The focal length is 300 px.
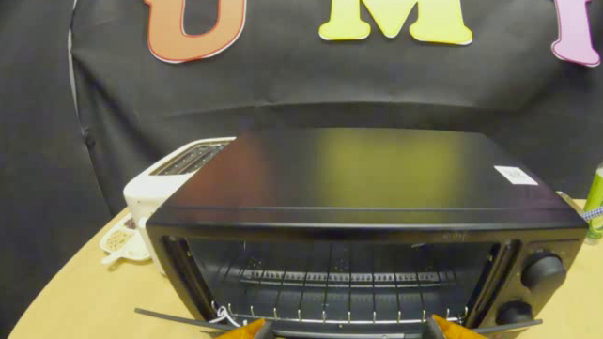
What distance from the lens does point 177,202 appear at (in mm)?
217

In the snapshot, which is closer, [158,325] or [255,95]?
[158,325]

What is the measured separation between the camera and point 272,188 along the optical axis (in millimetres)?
221

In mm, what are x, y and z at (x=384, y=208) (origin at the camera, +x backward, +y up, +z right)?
(-182, -27, 51)

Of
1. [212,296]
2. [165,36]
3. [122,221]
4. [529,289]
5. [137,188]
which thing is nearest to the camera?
[529,289]

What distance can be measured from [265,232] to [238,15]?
639 millimetres

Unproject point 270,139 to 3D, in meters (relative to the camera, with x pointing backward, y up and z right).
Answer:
(-0.336, 0.039, -0.034)

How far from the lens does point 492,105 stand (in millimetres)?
556

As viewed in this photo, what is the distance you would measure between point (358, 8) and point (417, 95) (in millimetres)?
261

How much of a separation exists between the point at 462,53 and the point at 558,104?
0.277 m

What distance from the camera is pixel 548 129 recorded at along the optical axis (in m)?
0.534

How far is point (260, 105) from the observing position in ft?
2.148

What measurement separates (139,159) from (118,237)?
0.339 m

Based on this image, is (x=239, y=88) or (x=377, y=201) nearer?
(x=377, y=201)

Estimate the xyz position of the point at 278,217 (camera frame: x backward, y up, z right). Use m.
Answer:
(-0.182, -0.033, -0.014)

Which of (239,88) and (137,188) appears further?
(239,88)

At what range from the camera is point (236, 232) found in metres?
0.181

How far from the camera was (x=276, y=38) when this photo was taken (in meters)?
0.609

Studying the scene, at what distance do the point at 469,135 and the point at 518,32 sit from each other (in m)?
0.470

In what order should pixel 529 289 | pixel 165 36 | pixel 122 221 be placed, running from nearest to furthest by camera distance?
pixel 529 289, pixel 122 221, pixel 165 36

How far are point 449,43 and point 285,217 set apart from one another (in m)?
0.598

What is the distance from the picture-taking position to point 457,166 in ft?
0.761

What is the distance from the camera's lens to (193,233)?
0.188 meters
